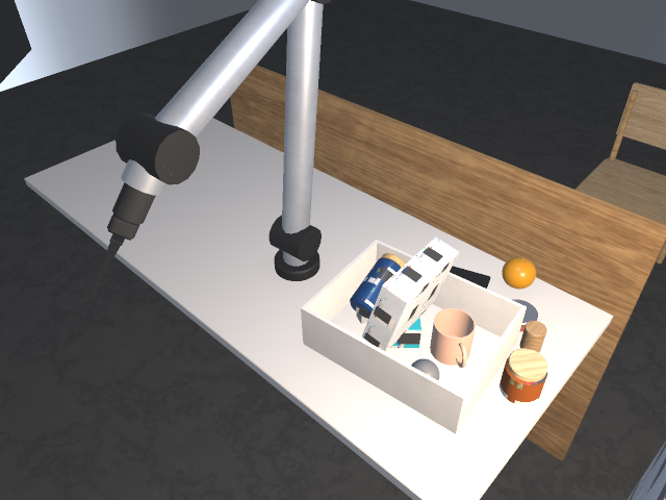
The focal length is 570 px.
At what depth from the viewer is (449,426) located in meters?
1.16

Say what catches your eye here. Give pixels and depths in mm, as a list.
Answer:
- mug [453, 327]: 1339 mm
- jar [374, 283]: 1321 mm
- cylinder [533, 335]: 1277 mm

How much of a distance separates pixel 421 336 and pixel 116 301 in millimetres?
1901

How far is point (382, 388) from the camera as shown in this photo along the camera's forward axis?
4.066 ft

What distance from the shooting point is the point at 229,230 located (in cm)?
168.3

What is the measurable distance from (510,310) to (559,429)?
3.234 feet

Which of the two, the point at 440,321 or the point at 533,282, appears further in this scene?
the point at 533,282

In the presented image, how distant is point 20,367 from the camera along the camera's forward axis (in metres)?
2.48

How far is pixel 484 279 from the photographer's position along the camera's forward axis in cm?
149.7

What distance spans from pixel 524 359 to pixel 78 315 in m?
2.21

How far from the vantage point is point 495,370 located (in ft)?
4.13

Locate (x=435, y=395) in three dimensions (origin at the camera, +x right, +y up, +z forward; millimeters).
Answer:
(203, -287, 1134)

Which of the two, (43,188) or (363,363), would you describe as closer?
(363,363)

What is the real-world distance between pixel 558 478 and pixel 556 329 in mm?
973

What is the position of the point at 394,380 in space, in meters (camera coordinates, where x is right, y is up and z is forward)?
(0.129, -0.272, 1.195)

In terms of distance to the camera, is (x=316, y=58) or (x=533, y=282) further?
(x=533, y=282)

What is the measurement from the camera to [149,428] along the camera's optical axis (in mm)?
2241

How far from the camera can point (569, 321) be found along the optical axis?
1392mm
